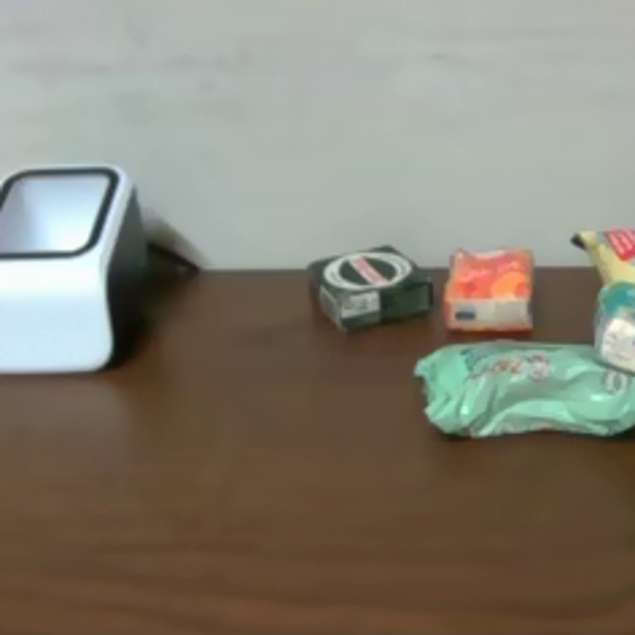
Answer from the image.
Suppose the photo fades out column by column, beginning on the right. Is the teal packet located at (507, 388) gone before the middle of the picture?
yes
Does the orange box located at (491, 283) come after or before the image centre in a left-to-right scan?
after
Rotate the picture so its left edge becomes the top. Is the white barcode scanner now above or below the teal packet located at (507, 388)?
above
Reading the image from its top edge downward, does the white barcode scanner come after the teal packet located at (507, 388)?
no
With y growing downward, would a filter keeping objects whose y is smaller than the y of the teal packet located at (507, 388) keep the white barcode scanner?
yes
